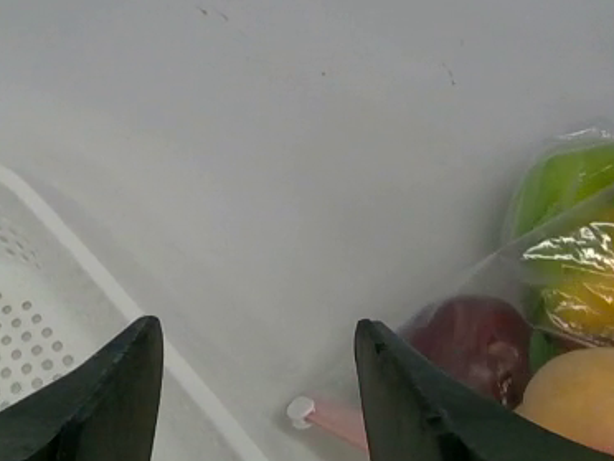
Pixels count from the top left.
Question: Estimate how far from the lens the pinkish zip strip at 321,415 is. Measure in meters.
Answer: I'd estimate 0.360 m.

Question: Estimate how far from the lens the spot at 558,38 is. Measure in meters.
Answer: I'd estimate 0.525 m.

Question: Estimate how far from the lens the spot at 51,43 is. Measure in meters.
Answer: I'd estimate 0.513 m.

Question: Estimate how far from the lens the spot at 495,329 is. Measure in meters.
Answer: I'd estimate 0.317 m.

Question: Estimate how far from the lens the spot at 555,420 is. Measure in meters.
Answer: I'd estimate 0.271 m.

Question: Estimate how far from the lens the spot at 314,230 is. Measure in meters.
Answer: I'd estimate 0.426 m.

